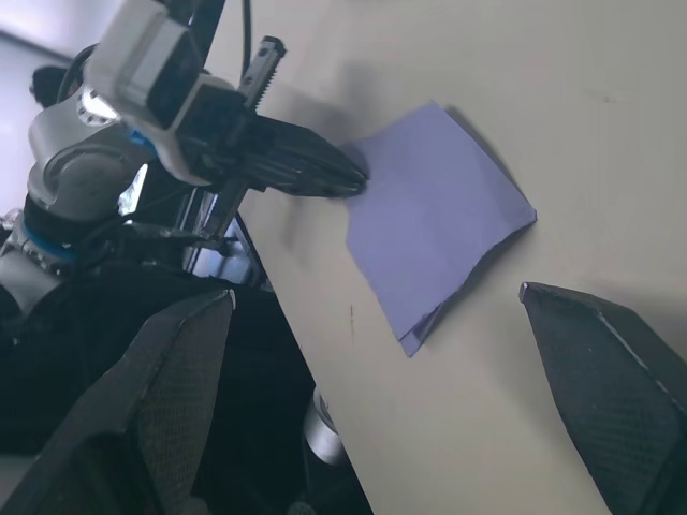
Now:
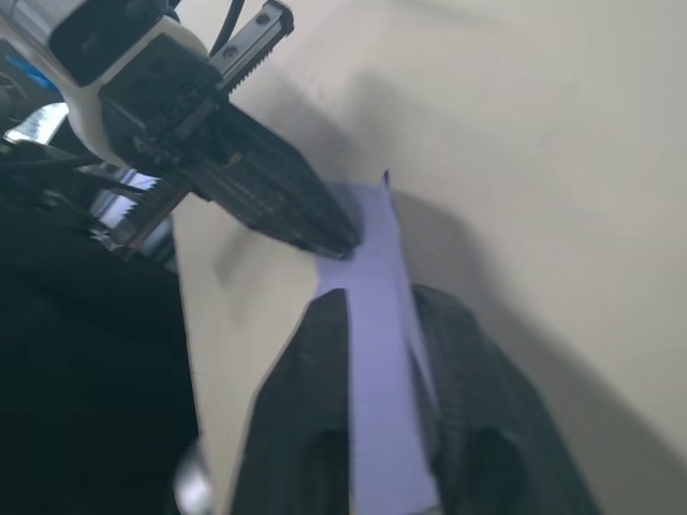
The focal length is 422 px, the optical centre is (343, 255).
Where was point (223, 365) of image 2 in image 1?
[304, 301]
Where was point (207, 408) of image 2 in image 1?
[300, 332]
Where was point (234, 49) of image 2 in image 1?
[250, 78]
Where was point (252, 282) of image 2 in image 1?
[309, 239]
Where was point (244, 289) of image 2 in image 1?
[305, 246]
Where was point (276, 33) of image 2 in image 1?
[274, 58]
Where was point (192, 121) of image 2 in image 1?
[235, 134]
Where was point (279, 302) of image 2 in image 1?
[329, 242]
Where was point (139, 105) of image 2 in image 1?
[199, 134]
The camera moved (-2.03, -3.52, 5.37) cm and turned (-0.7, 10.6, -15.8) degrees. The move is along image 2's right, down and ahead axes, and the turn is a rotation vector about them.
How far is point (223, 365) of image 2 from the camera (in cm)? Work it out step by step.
In image 1: (304, 301)
Lens distortion: small
With the camera's turn undone = (304, 301) rotated by (0.7, -10.6, 15.8) degrees = (213, 274)
Disparity in y = 274 − 365 = -91 px
Pixels from centre = 274 − 255 = 19 px
Depth = (focal length × move down − pixels from centre × move ahead) ÷ disparity = (422 × (-3.52) − 19 × 5.37) ÷ (-91) = (-1485.44 − 102.03) ÷ (-91) = -1587.47 ÷ (-91) = 17.4 cm
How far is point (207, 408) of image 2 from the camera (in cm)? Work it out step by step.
In image 1: (300, 332)
Lens distortion: small
With the camera's turn undone = (300, 332) rotated by (0.7, -10.6, 15.8) degrees = (200, 304)
Disparity in y = 304 − 408 = -104 px
Pixels from centre = 304 − 255 = 49 px
Depth = (focal length × move down − pixels from centre × move ahead) ÷ disparity = (422 × (-3.52) − 49 × 5.37) ÷ (-104) = (-1485.44 − 263.13) ÷ (-104) = -1748.57 ÷ (-104) = 16.8 cm
